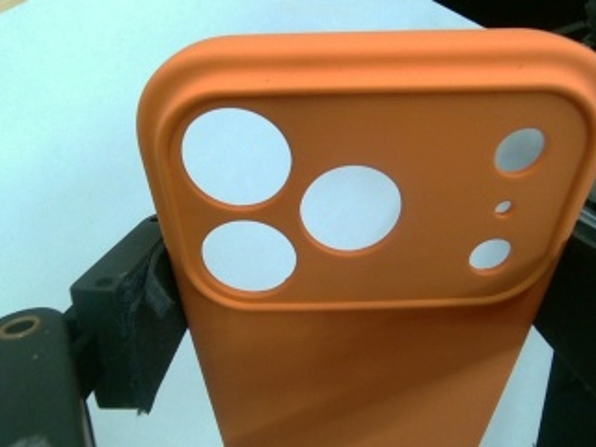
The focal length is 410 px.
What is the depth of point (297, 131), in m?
0.064
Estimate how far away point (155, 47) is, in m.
0.346
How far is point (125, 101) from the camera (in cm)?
31.2
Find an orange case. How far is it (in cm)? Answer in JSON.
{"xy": [360, 356], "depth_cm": 9.0}
